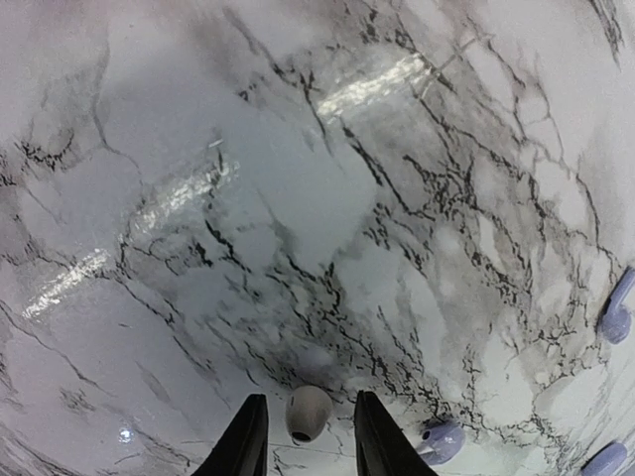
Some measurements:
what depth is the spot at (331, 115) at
7.6cm.
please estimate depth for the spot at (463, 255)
9.2cm.
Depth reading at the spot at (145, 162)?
7.6cm.
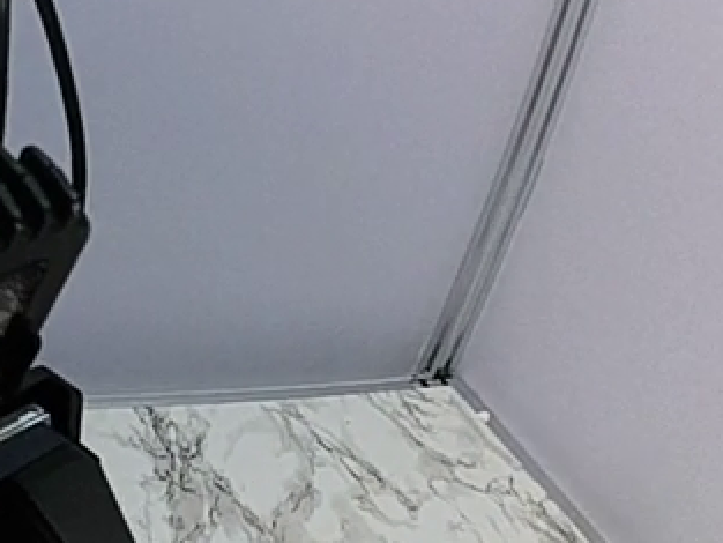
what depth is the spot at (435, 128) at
79.3cm.
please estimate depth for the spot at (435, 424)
81.3cm.
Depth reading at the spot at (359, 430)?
76.1cm.
